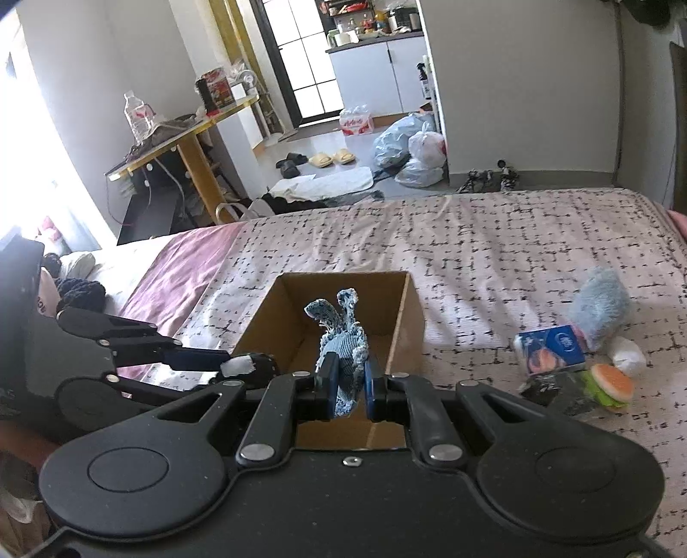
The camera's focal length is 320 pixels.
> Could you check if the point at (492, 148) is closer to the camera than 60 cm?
nope
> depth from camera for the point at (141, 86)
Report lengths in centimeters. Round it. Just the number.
129
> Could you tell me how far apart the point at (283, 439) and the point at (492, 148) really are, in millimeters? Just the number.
1603
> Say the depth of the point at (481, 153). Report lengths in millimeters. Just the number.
1370
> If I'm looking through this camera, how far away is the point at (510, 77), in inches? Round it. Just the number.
42
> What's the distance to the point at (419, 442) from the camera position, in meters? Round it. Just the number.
0.06
